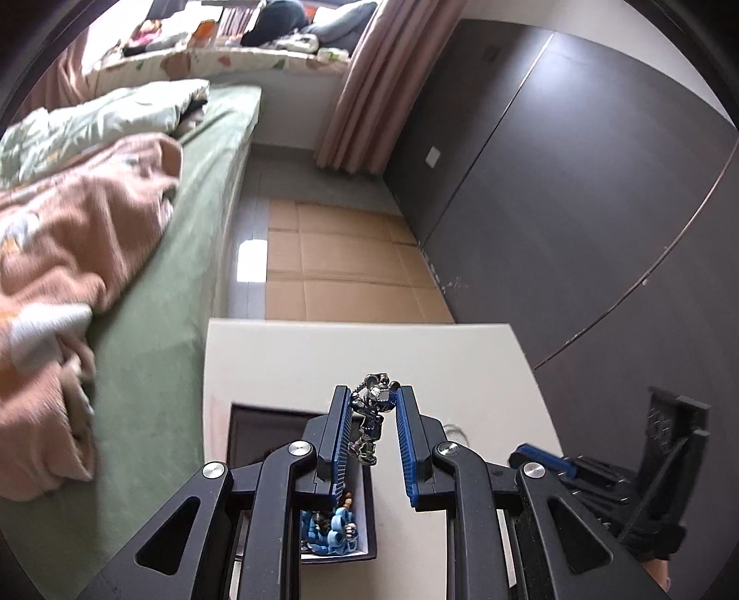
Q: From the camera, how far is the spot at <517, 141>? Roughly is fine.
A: About 72 centimeters.
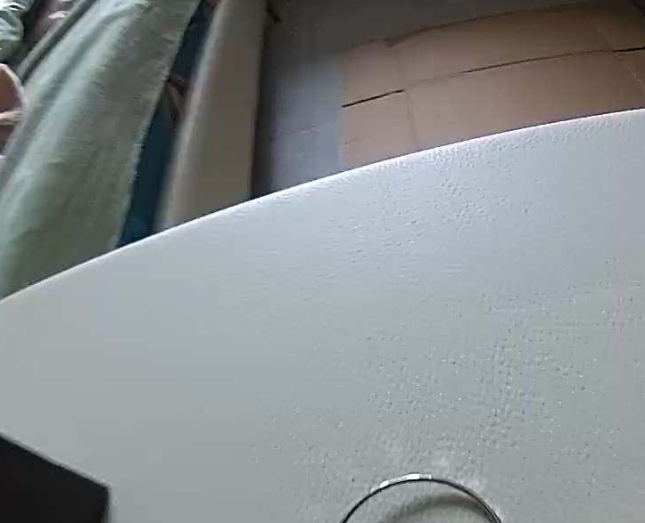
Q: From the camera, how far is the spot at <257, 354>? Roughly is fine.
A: About 19 centimeters.
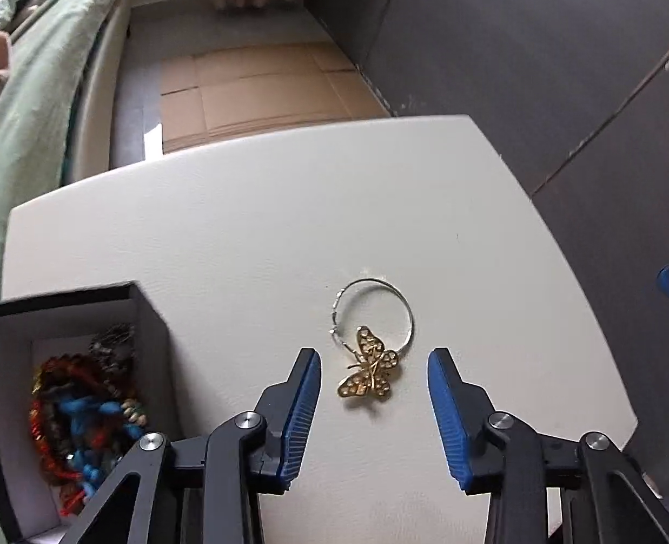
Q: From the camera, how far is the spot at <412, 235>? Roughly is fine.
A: About 23 centimeters.
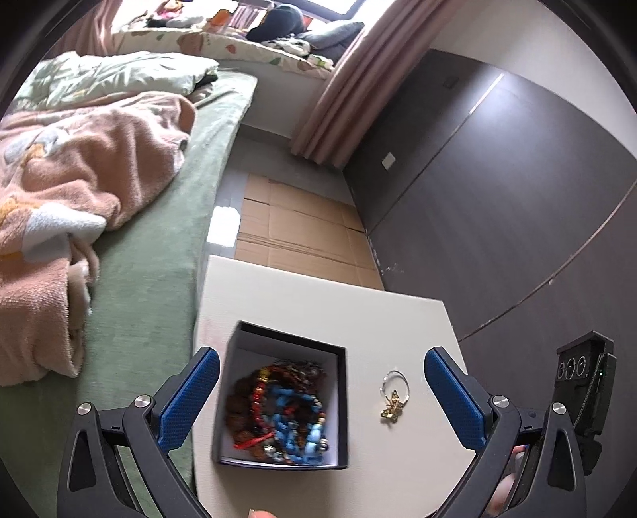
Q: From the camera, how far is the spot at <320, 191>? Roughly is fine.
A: About 141 centimeters.
